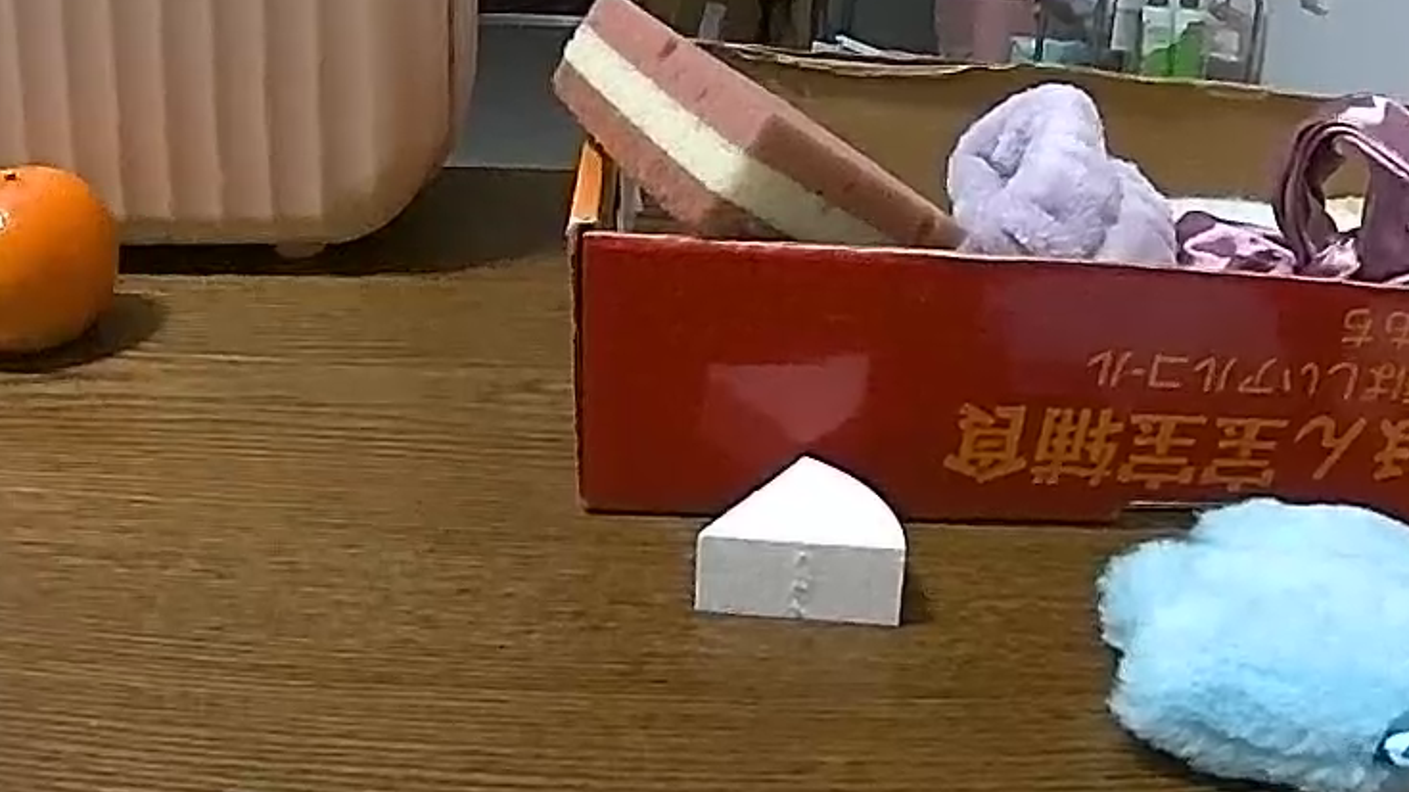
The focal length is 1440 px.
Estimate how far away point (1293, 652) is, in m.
0.252
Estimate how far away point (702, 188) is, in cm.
31.1
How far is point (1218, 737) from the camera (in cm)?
25.7
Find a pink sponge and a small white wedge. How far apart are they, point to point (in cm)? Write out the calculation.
Pink sponge: at (742, 135), depth ≈ 30.7 cm
Small white wedge: at (804, 547), depth ≈ 30.2 cm
Difference across the image ≈ 9.0 cm
Depth difference = 30.7 - 30.2 = 0.5 cm
Total distance = √(difference across the image² + depth difference²) = √(9.0² + 0.5²) = 9.0 cm
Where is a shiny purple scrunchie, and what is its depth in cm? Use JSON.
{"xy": [1385, 183], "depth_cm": 32.0}
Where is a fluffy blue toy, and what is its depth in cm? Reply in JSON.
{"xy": [1317, 652], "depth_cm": 25.1}
